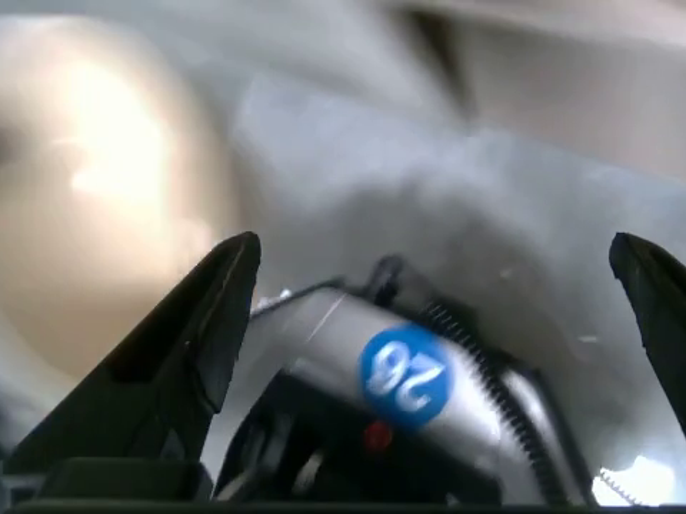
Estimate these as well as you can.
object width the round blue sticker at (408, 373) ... 9.5 cm
